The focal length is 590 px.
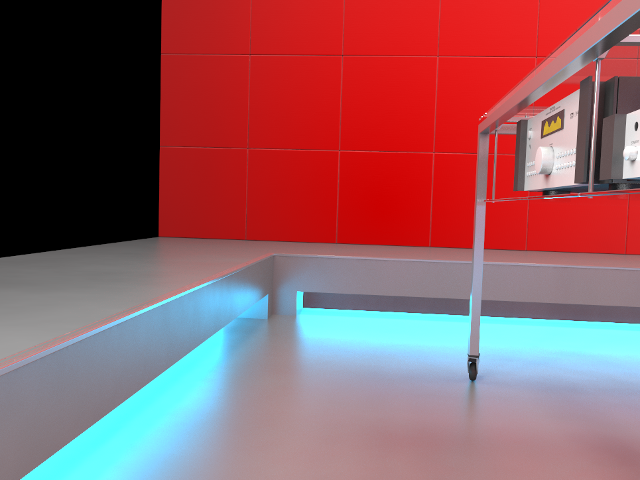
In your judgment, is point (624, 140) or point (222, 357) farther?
point (222, 357)

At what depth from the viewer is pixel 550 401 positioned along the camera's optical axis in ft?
4.62

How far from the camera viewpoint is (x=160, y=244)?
2.75 metres

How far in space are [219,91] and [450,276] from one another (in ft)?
5.49

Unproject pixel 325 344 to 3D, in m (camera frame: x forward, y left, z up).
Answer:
(1.92, -0.02, -0.34)

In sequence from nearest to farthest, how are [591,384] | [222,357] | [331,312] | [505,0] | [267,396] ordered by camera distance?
[267,396]
[591,384]
[222,357]
[331,312]
[505,0]

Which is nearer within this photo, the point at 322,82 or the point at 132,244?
the point at 132,244

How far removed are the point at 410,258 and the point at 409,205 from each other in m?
0.81

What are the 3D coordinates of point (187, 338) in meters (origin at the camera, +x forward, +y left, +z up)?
(1.36, 0.31, -0.23)

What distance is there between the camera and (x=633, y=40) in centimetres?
74

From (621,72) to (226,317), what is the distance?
3.85 ft

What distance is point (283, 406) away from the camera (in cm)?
132

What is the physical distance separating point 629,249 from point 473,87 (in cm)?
116

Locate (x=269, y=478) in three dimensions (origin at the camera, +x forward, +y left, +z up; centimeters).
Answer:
(97, 8, -40)

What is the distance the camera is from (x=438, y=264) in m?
2.34

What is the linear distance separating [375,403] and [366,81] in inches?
84.2

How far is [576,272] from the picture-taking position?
228 cm

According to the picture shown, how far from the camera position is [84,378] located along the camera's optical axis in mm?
889

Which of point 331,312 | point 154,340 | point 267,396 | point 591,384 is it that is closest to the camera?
point 154,340

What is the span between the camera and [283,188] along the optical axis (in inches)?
126

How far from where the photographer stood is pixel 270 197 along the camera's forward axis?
3.20 meters

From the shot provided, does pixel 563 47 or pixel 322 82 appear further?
pixel 322 82

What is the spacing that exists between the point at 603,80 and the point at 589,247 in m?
2.24
